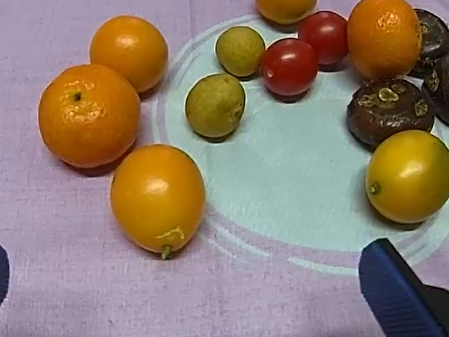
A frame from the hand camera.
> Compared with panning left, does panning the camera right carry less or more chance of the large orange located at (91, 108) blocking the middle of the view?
less
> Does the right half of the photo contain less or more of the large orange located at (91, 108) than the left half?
less
